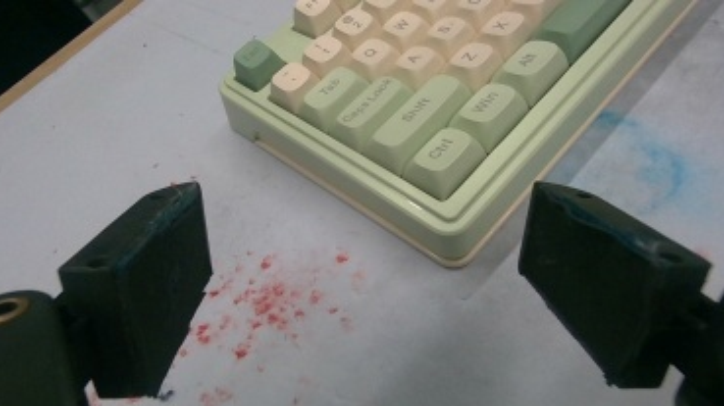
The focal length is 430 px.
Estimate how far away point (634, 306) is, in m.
0.07
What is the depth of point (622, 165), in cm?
14.5
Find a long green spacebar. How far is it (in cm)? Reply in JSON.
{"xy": [564, 22], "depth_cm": 15.0}
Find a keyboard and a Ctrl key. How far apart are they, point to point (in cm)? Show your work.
Keyboard: pixel (422, 101), depth: about 15.0 cm
Ctrl key: pixel (258, 63), depth: about 18.4 cm
Difference in the image plane: about 7.0 cm
Depth difference = 18.4 - 15.0 = 3.4 cm
Total distance = sqrt(difference in the image plane^2 + depth difference^2) = sqrt(7.0^2 + 3.4^2) = 7.8 cm
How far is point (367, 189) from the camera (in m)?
0.15
